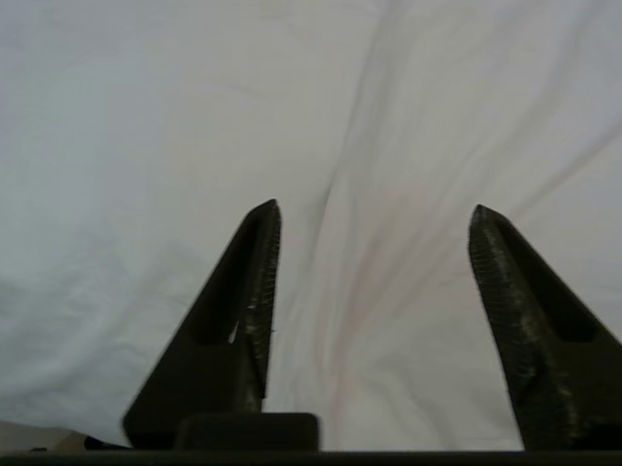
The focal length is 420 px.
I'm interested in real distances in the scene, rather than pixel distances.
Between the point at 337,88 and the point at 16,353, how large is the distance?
29.5 cm

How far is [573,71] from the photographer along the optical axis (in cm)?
26.2

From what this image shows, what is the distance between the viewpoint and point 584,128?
0.246m

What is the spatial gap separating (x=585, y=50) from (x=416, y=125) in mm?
129

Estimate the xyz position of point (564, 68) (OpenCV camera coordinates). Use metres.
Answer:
(0.167, -0.109, 0.263)

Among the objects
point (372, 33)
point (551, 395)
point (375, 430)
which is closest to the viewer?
point (551, 395)

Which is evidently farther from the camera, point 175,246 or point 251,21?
point 251,21

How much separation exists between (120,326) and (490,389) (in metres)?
0.233

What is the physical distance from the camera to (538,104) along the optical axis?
10.05 inches

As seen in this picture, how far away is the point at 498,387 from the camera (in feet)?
0.747

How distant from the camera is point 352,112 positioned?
301mm

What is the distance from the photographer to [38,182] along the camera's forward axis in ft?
0.961

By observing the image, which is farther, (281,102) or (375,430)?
(281,102)

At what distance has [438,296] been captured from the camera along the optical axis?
234mm

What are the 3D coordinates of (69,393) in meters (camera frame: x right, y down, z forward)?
(-0.173, 0.115, 0.316)

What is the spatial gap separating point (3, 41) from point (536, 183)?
39.1cm

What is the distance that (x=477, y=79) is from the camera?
0.878ft

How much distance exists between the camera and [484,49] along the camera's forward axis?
10.85 inches

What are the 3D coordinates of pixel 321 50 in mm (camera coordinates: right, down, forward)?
(8, -140, 324)

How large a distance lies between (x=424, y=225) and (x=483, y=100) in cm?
9.4

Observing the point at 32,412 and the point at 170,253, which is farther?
the point at 32,412

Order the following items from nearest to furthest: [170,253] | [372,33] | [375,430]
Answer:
[375,430], [170,253], [372,33]

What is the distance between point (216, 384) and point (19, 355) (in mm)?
312
